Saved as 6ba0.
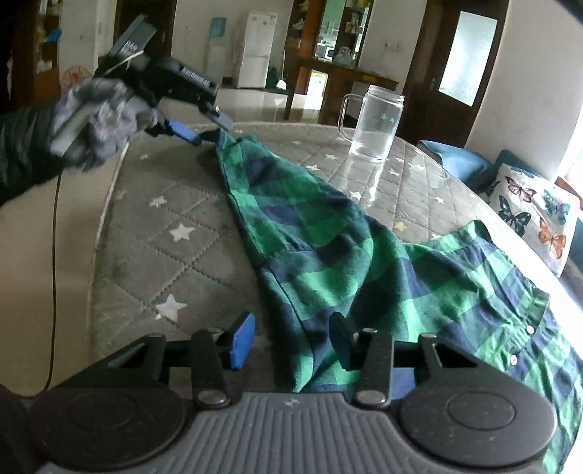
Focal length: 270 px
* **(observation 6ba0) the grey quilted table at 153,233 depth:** 0.25m
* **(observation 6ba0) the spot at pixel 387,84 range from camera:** 2.19m
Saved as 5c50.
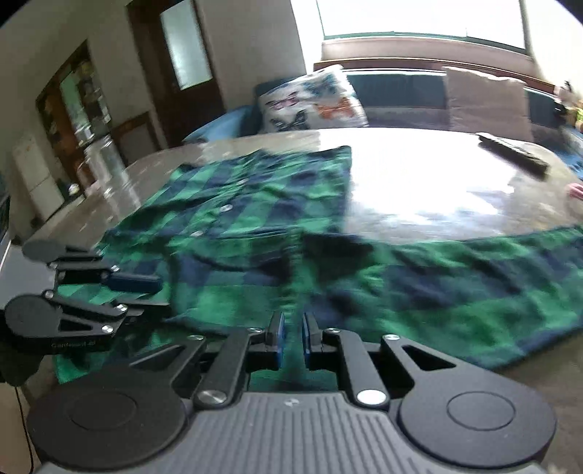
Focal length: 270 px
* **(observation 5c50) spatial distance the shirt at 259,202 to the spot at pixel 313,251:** 0.15m
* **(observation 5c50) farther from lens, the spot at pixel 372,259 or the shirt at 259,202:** the shirt at 259,202
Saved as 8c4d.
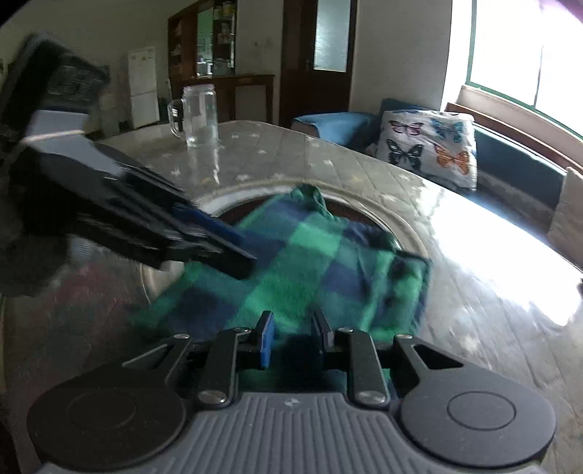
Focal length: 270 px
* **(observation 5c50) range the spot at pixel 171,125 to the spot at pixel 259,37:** 1.40m
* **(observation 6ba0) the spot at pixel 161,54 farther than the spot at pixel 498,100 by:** 1.94m
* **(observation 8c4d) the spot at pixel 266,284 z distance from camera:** 0.20m
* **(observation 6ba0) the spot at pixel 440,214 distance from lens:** 0.40m
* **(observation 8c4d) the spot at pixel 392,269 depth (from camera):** 0.22m
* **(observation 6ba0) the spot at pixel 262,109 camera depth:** 3.12m
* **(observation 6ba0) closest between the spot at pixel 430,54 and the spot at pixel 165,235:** the spot at pixel 165,235
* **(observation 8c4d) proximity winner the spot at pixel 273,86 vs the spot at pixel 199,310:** the spot at pixel 199,310
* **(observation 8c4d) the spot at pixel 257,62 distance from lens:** 2.45m
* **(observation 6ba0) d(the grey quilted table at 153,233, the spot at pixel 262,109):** 3.40m
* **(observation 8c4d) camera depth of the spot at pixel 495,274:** 0.26m
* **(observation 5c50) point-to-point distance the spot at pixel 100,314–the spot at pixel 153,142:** 3.04m
